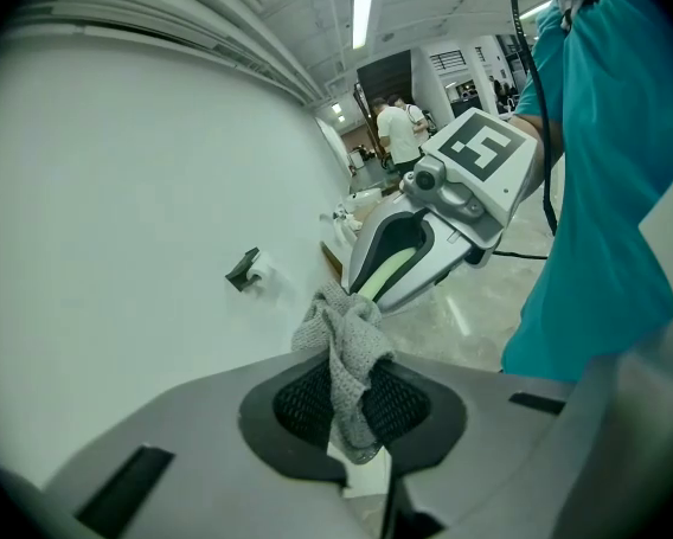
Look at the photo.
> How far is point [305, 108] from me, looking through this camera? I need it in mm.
2827 millimeters
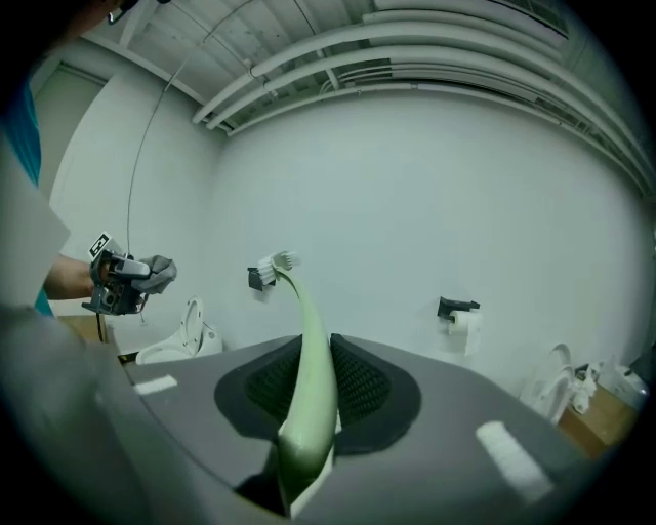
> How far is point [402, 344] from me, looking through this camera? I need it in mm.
678 millimeters
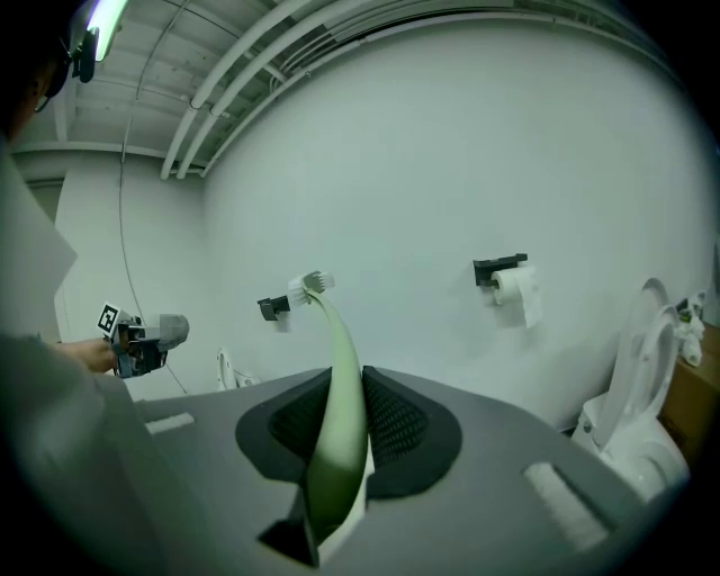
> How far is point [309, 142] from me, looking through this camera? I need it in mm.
756 millimeters
